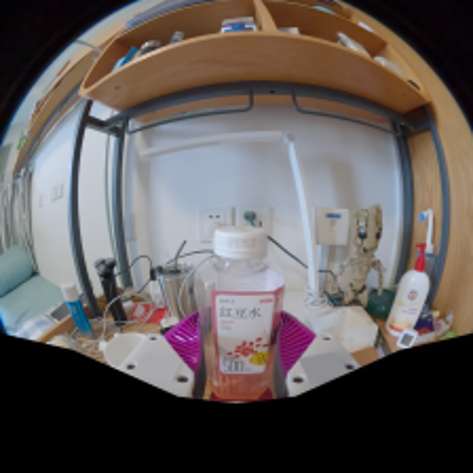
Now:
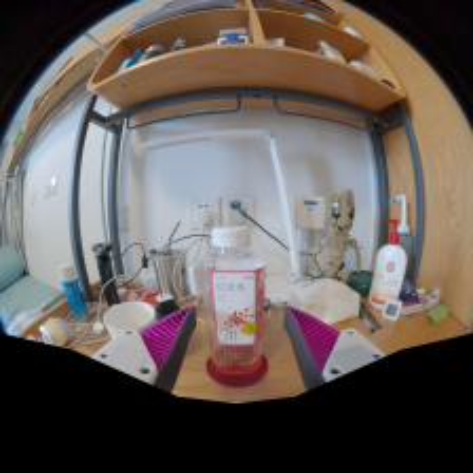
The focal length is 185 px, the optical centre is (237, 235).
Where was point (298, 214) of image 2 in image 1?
[319, 228]
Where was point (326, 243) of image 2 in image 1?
[348, 264]
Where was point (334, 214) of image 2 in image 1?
[360, 234]
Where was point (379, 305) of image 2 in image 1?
[395, 332]
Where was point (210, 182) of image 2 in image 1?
[221, 191]
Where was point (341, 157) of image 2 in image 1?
[365, 162]
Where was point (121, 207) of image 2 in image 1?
[127, 216]
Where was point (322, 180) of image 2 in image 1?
[345, 188]
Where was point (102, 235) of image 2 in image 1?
[108, 244]
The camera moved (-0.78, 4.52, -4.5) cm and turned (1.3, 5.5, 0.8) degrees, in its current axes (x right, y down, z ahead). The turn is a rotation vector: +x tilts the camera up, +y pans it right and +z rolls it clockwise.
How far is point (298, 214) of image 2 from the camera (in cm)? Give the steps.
Same point in image 1: (319, 228)
Lens distortion: too large to triangulate
Depth ≈ 44.1 cm
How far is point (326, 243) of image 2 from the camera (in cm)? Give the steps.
Same point in image 1: (348, 264)
Lens distortion: too large to triangulate
Depth ≈ 38.2 cm
